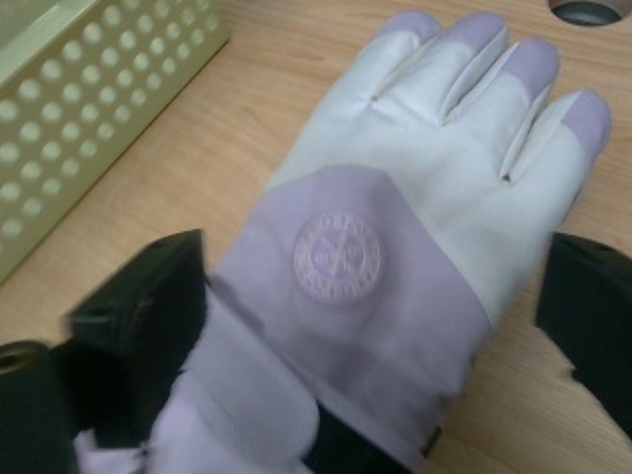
Operator: Determine whether the spot at [22, 326] is positioned at a distance of less than 400 mm from the camera. Write 1 for yes and 0 for no.
Robot: 1
Operator: Determine whether the spot at [563, 147] is positioned at a distance of less than 290 mm from the camera. Write 1 for yes and 0 for no.
Robot: 1
Operator: Determine whether the spot at [417, 271] is positioned at a distance of less than 200 mm from the camera. Write 1 for yes and 0 for no.
Robot: 1
Operator: Determine whether the spot at [85, 38] is positioned at a distance of less than 400 mm from the camera. Write 1 for yes and 0 for no.
Robot: 1
Operator: Determine whether the spot at [465, 234] is positioned at a distance of less than 69 mm from the camera. Write 1 for yes and 0 for no.
Robot: 0
Operator: Determine whether the spot at [607, 174] is positioned at a distance of less than 300 mm from the camera. Write 1 for yes and 0 for no.
Robot: 1
Operator: Range to the spot at [488, 267]?
Robot: 131 mm
